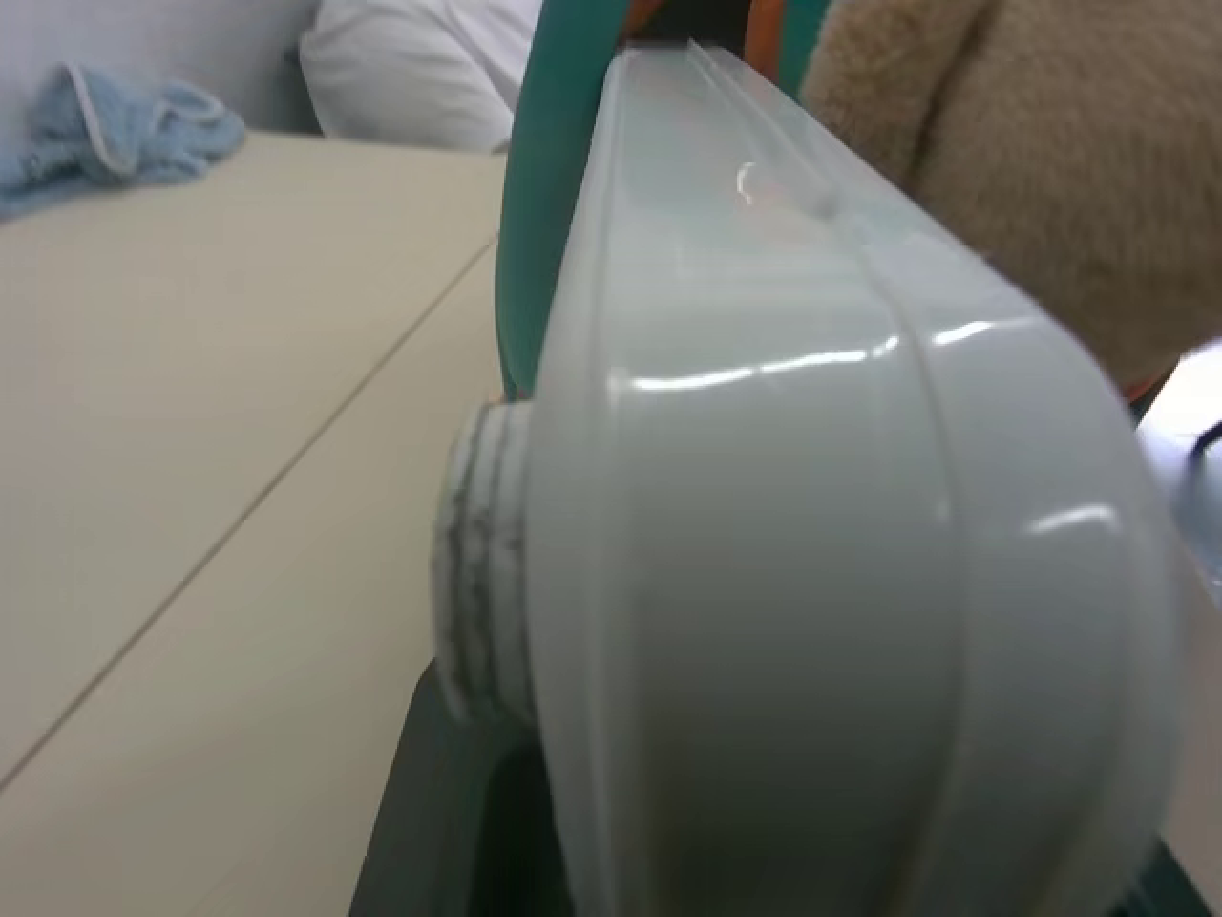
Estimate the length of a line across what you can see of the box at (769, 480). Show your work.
Actual span ≈ 4.5 cm
Opposite edges: (531, 480), (1150, 480)
Apparent span = 1150 − 531 = 619 px
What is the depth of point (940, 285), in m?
0.064
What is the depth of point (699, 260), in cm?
6.7
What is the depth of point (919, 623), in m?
0.048
